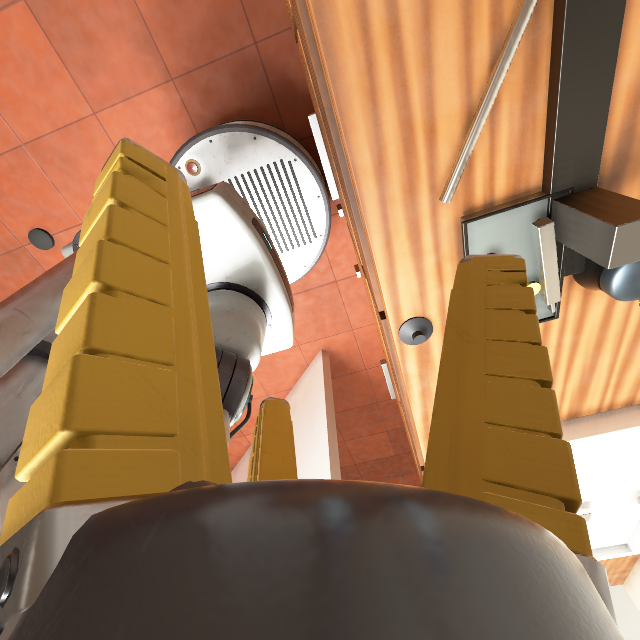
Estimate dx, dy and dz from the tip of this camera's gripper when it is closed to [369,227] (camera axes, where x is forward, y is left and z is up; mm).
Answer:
(326, -75, 125)

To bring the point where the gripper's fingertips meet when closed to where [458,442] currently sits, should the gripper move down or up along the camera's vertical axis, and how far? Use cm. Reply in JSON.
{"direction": "down", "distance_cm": 3.2}

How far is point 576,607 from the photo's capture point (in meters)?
0.030

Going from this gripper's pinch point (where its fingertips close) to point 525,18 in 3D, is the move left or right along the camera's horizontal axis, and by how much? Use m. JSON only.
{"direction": "right", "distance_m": 0.214}

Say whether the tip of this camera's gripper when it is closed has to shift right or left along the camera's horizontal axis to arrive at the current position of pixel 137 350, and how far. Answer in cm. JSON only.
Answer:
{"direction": "left", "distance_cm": 2.4}

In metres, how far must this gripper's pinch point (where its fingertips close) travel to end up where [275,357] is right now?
1.668

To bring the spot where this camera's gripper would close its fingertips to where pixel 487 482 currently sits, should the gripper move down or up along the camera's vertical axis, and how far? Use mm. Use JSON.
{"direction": "down", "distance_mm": 37}

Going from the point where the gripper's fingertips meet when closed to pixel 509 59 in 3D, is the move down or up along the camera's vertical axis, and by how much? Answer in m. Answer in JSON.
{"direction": "up", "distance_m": 0.272}

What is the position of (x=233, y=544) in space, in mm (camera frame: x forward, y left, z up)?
(27, 7, -19)

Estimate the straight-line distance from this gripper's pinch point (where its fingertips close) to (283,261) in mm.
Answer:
1080

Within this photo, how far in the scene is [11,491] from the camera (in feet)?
1.134

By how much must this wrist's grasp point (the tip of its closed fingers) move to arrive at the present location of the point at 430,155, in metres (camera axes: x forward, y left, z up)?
(0.276, -0.145, 0.202)

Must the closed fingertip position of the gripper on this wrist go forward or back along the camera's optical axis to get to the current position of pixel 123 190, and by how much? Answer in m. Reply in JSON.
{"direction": "back", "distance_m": 0.062}

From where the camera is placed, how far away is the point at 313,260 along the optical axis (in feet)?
3.907

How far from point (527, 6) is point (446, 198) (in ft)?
0.622

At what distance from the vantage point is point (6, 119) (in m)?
1.114

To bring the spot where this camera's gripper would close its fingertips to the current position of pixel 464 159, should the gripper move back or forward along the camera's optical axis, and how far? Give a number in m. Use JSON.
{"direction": "forward", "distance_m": 0.267}

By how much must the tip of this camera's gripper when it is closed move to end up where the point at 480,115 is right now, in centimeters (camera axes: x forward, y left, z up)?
(24.1, -19.2, 23.1)
